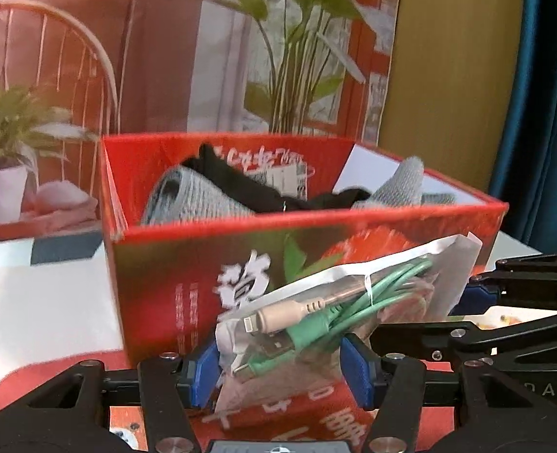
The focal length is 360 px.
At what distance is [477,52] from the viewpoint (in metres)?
0.623

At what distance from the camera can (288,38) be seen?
1.776 feet

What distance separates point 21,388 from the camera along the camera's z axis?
7.68 inches

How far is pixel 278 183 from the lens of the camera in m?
0.410

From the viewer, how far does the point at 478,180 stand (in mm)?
752

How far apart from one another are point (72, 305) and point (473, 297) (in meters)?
0.317

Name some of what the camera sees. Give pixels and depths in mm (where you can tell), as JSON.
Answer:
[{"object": "red strawberry box", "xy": [307, 217]}, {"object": "tablecloth", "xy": [21, 305], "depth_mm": 273}, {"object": "clear plastic bag", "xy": [336, 309]}]

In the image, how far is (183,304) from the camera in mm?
158

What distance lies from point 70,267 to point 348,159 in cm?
34.3

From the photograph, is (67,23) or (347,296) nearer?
(347,296)

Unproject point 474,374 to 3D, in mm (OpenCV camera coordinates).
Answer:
(53, 39, 82)

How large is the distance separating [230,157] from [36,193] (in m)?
0.331

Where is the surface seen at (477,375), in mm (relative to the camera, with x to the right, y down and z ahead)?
(53, 39, 81)

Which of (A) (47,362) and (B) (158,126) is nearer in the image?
(A) (47,362)

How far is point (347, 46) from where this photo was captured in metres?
0.591

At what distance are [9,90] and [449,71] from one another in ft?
2.537

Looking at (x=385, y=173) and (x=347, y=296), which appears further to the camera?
(x=385, y=173)

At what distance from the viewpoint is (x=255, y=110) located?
577mm
